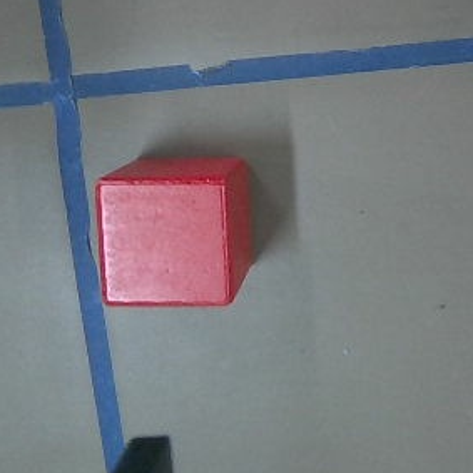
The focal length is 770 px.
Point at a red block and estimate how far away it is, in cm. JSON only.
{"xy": [172, 218], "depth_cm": 28.4}
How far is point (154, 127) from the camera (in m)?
0.328
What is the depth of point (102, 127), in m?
0.328
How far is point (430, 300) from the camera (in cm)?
33.7
